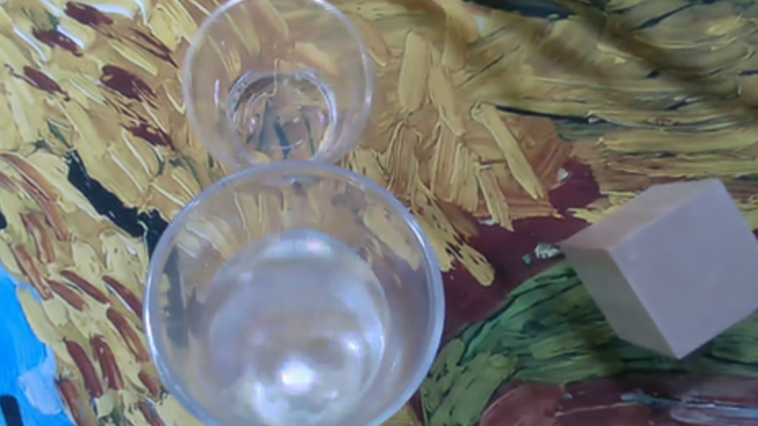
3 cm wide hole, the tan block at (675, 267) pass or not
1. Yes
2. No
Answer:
2
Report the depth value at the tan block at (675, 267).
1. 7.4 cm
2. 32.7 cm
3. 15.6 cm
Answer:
2
